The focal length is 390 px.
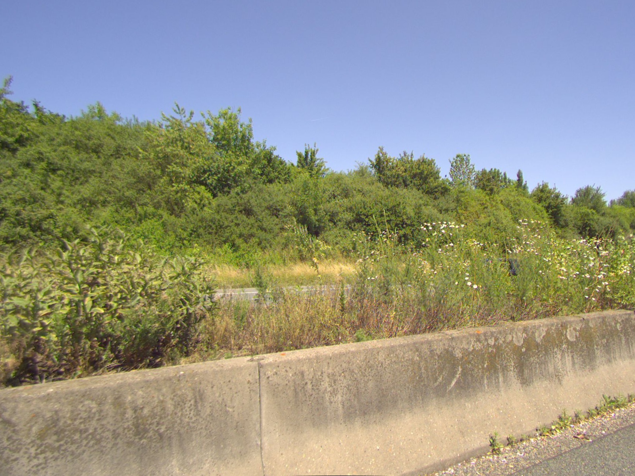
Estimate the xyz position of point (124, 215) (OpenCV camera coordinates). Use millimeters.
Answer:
(-10657, -1198, 22473)

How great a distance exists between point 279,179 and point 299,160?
5.58 meters

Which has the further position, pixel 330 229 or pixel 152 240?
pixel 330 229

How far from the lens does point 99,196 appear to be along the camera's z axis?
77.6ft

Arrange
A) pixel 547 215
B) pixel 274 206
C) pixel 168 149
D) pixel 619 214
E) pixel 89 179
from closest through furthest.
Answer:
pixel 89 179 → pixel 168 149 → pixel 274 206 → pixel 547 215 → pixel 619 214

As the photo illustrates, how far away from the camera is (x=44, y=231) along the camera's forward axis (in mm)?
20834

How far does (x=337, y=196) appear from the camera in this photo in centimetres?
3183

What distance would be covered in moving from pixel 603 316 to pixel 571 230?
169ft

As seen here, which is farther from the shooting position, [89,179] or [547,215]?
[547,215]

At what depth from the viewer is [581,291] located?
4262 millimetres

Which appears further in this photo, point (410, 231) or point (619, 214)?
point (619, 214)

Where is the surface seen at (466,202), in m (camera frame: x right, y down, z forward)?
(14.09, -3.19, 36.11)

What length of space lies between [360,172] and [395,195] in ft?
16.0

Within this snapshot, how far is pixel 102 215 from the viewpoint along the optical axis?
21.9 m

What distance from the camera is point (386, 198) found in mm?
29874

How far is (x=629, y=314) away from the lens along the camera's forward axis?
407 cm

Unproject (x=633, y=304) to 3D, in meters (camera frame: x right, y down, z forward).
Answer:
(3.48, 0.71, 4.08)

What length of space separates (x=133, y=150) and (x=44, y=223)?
7.71 m

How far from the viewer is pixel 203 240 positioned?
23.8m

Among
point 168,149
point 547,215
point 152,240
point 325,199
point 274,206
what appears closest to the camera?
point 152,240

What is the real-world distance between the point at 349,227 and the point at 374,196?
3.20 meters

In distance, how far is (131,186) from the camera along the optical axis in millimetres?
24289

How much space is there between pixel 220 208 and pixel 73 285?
24.5m
